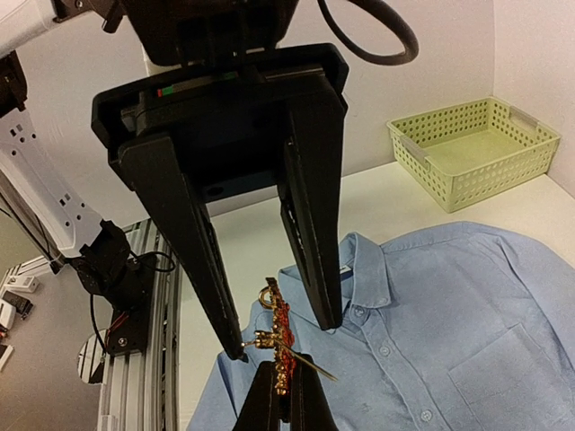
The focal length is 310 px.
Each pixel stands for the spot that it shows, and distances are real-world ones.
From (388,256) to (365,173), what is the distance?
0.219m

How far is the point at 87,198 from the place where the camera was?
0.531 m

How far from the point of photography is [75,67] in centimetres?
38.3

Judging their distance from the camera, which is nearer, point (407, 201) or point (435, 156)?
point (407, 201)

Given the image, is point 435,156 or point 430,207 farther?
point 435,156

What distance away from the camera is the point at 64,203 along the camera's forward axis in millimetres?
316

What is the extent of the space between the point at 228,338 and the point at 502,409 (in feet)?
1.041

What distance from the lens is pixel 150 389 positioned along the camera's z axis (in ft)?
1.093

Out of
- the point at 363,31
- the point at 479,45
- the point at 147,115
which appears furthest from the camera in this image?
the point at 479,45

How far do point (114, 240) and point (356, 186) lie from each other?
1.364 feet

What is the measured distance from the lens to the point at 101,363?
37.3 cm

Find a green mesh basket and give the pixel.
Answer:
[472,148]

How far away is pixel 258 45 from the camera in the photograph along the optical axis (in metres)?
0.067

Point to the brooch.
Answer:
(280, 337)

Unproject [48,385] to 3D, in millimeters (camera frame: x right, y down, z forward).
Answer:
(-378, 276, 351)

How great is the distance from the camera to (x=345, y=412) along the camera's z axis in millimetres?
259

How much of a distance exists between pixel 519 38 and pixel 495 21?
0.071m

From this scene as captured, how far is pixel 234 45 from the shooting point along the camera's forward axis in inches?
2.55

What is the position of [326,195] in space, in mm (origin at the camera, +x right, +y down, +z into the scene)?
(15, -7, 100)
